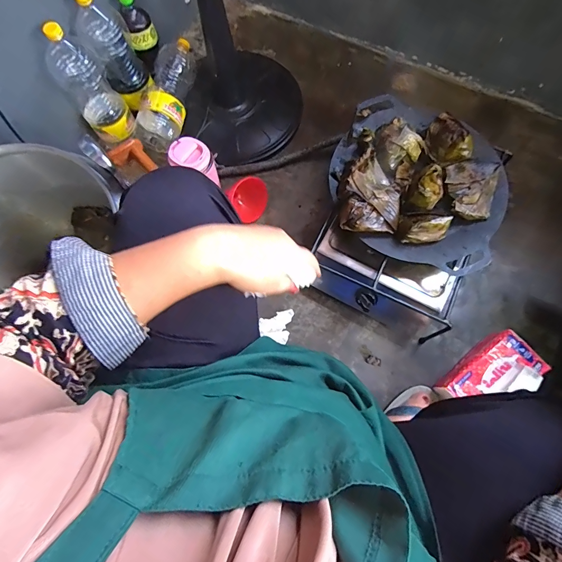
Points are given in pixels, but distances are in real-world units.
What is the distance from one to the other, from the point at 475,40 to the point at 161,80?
0.803 m

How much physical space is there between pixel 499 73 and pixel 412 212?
1.834 feet

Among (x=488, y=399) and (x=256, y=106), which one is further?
(x=256, y=106)

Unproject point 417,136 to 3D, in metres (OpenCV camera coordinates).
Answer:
(0.274, -0.291, 0.674)

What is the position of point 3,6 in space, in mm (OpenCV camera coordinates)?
(-520, -516, 630)

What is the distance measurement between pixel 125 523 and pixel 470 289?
2.654ft

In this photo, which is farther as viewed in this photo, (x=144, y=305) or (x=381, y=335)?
(x=381, y=335)

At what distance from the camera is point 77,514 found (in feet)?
0.525

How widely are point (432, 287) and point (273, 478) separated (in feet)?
2.042

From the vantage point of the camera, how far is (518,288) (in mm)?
773

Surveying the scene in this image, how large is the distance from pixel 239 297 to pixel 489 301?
2.087ft

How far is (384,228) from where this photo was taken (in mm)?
640

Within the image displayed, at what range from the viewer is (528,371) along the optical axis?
2.076 feet

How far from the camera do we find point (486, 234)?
2.105ft

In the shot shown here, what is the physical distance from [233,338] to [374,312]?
0.475 meters

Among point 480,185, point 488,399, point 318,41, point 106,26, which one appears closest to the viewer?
point 488,399

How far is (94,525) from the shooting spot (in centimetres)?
15.8

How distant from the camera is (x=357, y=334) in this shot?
0.759 metres

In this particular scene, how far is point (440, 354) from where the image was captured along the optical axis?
2.460 ft

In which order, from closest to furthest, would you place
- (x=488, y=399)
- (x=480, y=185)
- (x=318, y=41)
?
(x=488, y=399) → (x=480, y=185) → (x=318, y=41)

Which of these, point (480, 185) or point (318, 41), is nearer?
point (480, 185)

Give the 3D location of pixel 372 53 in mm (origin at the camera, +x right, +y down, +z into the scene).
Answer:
(265, -662, 977)

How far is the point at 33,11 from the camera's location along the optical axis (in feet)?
2.271
